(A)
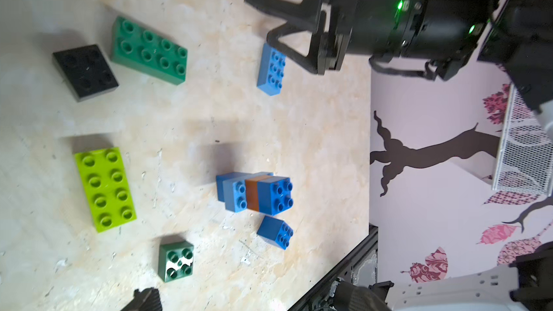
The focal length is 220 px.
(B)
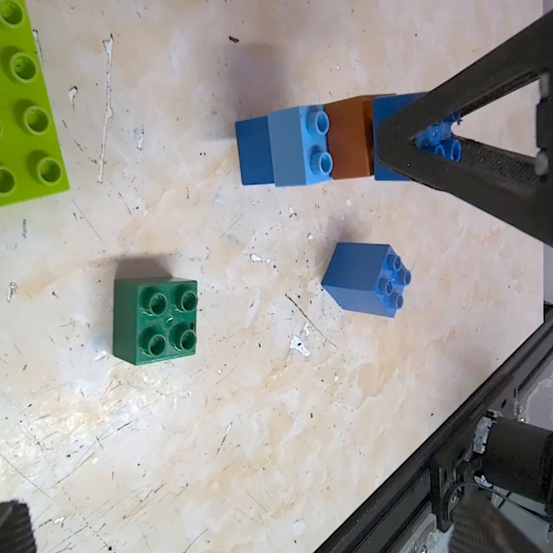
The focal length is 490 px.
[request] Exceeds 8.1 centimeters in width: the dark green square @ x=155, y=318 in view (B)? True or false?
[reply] False.
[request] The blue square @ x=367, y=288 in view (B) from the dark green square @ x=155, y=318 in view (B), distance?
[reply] 14.2 centimeters.
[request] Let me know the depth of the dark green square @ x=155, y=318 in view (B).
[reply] 20.3 centimeters.
